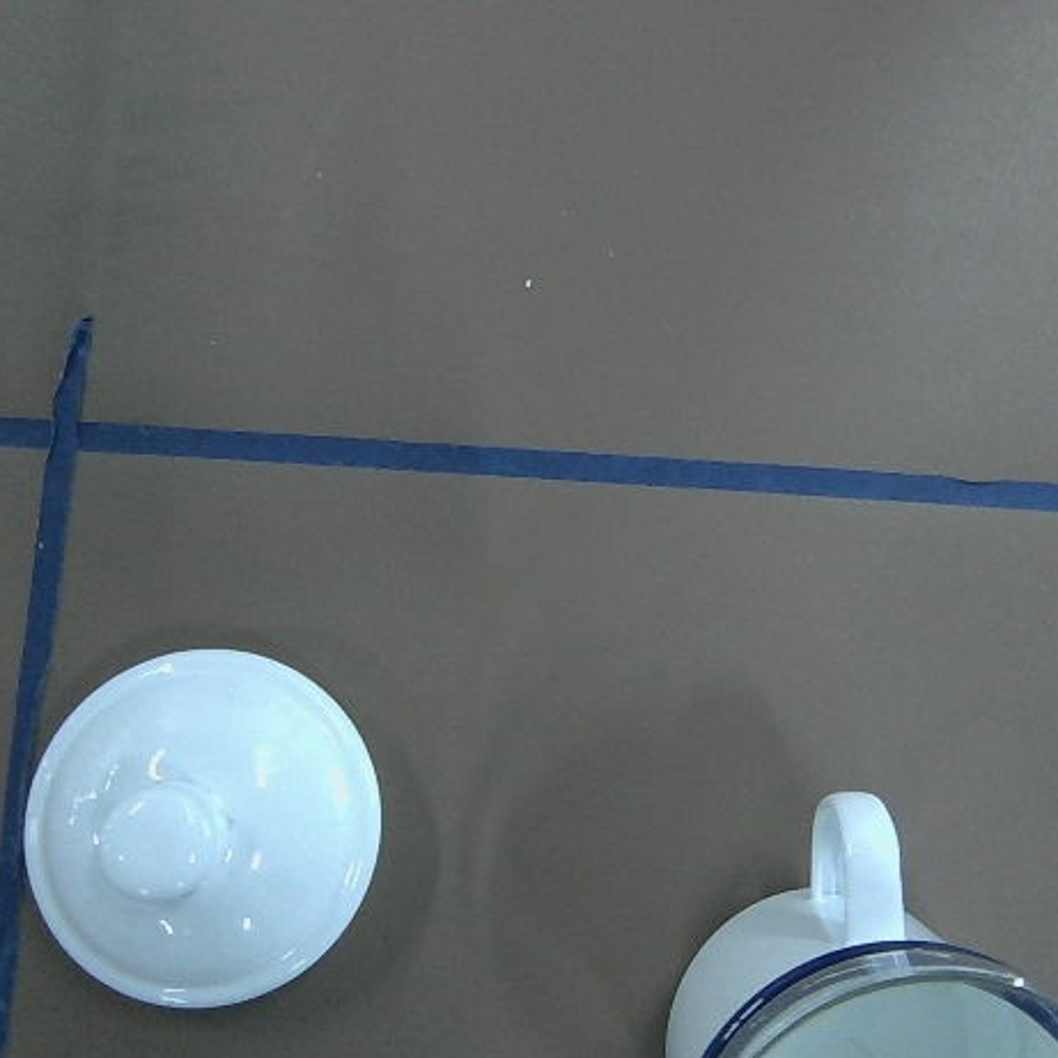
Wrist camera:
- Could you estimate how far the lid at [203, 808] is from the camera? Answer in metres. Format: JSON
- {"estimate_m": 0.32}
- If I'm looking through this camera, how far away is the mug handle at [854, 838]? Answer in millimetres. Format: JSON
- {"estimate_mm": 271}
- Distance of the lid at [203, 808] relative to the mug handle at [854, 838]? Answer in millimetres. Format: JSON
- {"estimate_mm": 191}
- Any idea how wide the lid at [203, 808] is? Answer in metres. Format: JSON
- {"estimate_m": 0.11}
